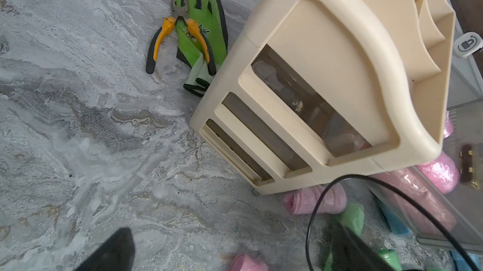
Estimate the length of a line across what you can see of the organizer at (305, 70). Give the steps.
Real size ~ 15.6 cm
Edges: (258, 6), (444, 115)
Size in the image = sqrt((444 - 258)**2 + (115 - 6)**2) = 216 px
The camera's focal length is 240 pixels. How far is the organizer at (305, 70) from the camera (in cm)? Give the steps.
Distance = focal length * real size / size in the image = 240 * 15.6 / 216 = 17.3 cm
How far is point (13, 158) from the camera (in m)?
0.27
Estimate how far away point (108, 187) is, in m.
0.29
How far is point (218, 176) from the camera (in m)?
0.35
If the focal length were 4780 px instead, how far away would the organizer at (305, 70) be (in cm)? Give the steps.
Distance = focal length * real size / size in the image = 4780 * 15.6 / 216 = 345.2 cm
